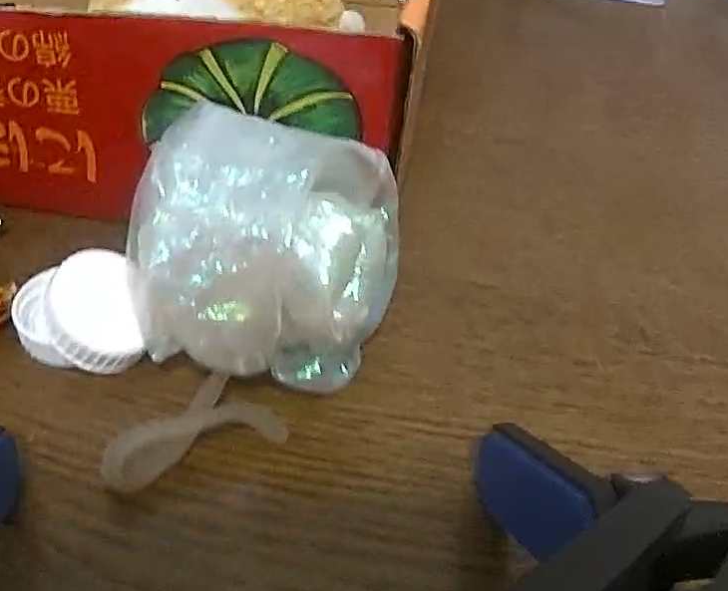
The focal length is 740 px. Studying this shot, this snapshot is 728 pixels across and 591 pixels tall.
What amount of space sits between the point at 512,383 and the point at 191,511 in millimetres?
86

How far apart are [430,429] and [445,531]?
1.11 inches

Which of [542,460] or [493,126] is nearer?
[542,460]

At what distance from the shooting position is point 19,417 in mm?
161

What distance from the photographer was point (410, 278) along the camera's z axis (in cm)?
21.4

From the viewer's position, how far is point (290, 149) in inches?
5.96

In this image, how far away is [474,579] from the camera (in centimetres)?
14.4

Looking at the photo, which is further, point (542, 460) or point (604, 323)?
point (604, 323)

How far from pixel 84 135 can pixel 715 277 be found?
8.01 inches

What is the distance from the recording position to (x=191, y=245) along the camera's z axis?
0.473 ft

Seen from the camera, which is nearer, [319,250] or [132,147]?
[319,250]

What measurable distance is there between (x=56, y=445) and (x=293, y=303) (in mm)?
65

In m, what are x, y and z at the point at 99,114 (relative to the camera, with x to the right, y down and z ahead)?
(-0.072, -0.050, 0.191)

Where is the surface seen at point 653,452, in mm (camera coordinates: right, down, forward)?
(73, 39, 173)

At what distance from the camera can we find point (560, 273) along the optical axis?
0.223 m

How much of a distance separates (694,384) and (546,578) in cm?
14.0

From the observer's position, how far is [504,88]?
320 mm

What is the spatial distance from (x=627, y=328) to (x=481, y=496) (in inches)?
3.43

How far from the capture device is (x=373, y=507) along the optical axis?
156mm

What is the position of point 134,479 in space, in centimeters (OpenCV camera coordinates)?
(-4.7, 3.9, 14.7)

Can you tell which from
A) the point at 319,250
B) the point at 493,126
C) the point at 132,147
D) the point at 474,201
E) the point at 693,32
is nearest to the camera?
the point at 319,250

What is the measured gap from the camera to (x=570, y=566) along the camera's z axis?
7.4cm

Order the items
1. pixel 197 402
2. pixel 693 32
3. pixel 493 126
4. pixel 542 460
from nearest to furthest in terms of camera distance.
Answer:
pixel 542 460
pixel 197 402
pixel 493 126
pixel 693 32
